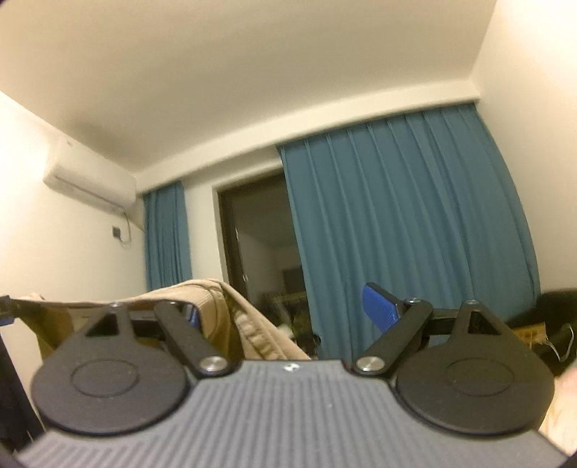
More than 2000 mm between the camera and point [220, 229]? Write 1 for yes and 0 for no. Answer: 1
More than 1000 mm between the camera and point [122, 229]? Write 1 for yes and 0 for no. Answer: 1
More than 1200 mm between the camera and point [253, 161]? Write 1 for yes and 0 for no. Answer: 1
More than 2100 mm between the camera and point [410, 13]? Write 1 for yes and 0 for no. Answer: 0
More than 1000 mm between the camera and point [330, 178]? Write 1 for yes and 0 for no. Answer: 1
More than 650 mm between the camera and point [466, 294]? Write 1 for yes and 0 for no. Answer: 1
